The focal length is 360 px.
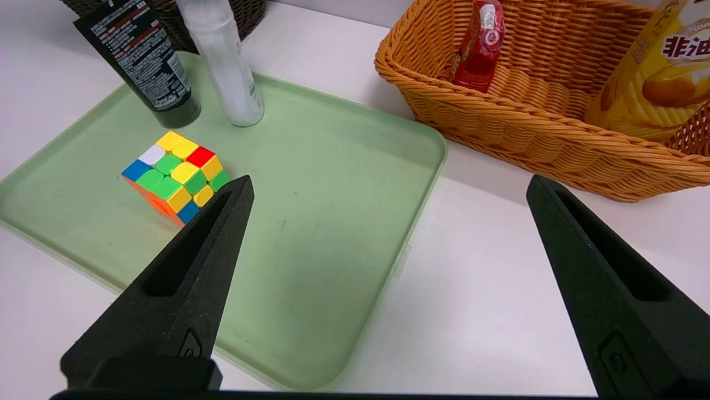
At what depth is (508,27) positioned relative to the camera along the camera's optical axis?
1.290ft

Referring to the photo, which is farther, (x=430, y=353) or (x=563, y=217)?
(x=430, y=353)

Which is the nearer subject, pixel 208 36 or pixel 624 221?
pixel 208 36

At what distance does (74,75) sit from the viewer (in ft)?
1.556

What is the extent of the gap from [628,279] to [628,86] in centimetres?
26.5

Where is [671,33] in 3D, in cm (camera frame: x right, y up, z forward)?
(20.9, 11.4, 23.9)

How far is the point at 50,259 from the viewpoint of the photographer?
0.313m

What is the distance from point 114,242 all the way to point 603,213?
442mm

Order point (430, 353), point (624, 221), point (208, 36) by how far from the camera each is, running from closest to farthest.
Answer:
point (430, 353)
point (208, 36)
point (624, 221)

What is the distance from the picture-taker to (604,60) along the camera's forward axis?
367 mm

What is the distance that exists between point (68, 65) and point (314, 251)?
1.506 feet

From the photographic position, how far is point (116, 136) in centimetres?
39.8

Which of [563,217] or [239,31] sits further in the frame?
[239,31]

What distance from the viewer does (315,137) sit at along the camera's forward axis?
0.386 meters

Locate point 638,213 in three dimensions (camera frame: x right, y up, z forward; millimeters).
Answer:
(257, -8, 327)

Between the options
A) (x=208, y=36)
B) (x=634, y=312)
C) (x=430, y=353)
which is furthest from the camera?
(x=208, y=36)

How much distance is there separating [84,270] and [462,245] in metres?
0.321

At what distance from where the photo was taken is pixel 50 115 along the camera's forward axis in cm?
42.5

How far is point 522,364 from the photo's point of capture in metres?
0.256

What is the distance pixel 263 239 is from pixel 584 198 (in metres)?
0.299

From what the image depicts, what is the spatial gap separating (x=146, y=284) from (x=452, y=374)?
23.0 cm

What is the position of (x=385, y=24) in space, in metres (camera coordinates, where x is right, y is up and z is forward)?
(0.037, 0.243, 0.487)

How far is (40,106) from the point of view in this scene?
0.435 meters
